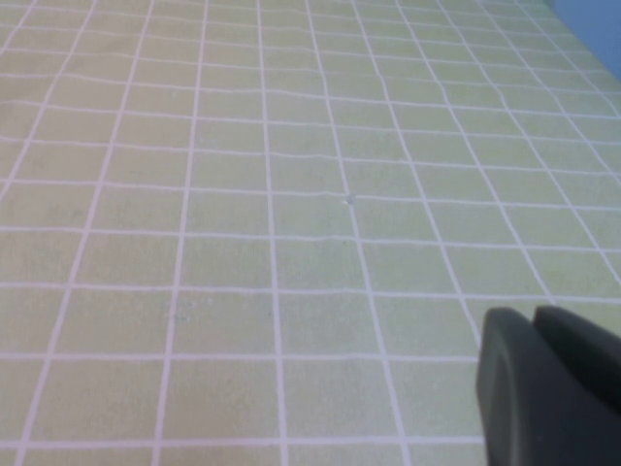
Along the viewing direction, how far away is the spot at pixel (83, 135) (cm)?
About 38.7 cm
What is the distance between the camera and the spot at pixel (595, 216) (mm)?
About 391 mm
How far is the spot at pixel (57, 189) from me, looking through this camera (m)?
About 0.346 m
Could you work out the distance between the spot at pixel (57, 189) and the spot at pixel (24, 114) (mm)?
About 86 mm
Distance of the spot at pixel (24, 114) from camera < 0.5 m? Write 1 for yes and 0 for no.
1
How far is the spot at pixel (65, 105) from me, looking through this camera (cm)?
About 40.8 cm
